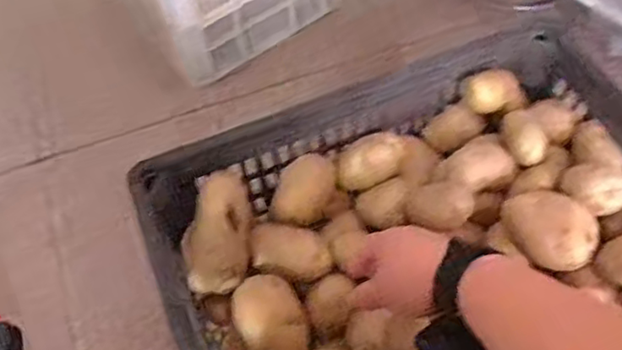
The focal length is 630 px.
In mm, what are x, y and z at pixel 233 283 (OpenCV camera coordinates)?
(-77, 109, 629)

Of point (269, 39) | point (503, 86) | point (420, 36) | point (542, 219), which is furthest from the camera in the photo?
point (420, 36)

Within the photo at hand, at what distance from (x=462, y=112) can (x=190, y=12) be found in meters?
0.442

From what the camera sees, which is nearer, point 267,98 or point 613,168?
point 613,168

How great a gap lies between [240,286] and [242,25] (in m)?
0.530

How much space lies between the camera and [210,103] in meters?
1.064

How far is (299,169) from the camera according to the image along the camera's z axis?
0.685 metres

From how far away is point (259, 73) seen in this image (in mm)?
1124

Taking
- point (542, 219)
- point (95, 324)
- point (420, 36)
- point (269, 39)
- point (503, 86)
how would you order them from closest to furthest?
point (542, 219)
point (503, 86)
point (95, 324)
point (269, 39)
point (420, 36)

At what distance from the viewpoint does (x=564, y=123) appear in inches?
26.76

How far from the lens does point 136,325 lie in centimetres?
85.8

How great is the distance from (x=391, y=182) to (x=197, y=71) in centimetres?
46.0

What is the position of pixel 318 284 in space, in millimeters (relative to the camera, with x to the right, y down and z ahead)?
(7, 110, 631)

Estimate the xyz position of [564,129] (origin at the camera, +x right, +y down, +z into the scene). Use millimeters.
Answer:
(269, -48, 675)

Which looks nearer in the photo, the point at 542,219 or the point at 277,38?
the point at 542,219

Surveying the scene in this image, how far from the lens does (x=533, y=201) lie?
0.595 metres

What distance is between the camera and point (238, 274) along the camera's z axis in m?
0.632

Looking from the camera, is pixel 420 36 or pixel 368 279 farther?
pixel 420 36

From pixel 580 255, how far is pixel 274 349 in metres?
0.299

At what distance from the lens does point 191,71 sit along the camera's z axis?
1.021m

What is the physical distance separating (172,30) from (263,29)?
0.164 meters

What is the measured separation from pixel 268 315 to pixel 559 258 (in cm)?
27.9

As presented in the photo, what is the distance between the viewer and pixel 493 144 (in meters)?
0.660
